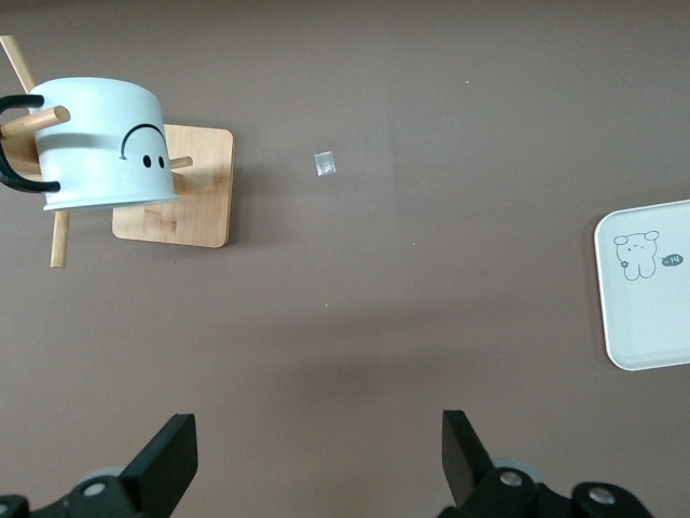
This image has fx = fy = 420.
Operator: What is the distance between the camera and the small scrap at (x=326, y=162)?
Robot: 56.0 centimetres
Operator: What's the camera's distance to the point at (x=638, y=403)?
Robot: 57.1 centimetres
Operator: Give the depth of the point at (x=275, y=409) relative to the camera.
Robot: 59.1 centimetres
